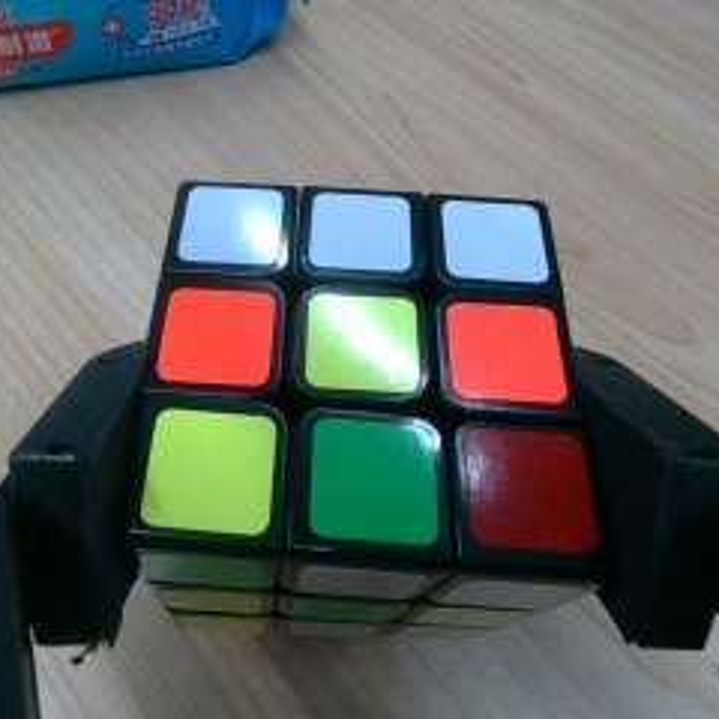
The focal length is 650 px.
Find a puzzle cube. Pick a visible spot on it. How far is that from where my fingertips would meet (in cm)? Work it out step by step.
Where the fingertips would meet: at (332, 396), depth ≈ 11.2 cm
Puzzle cube: at (363, 504), depth ≈ 6.7 cm
Forward = object depth − fingertip depth = 6.7 − 11.2 = -4.5 cm
Right of the fingertips ≈ 0.0 cm
Down from the fingertips ≈ 0.9 cm
Straight-line distance = √(forward² + right² + down²) = √((-4.5)² + 0.0² + 0.9²) = 4.6 cm
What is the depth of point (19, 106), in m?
0.233
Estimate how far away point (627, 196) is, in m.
0.235
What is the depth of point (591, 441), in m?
0.073
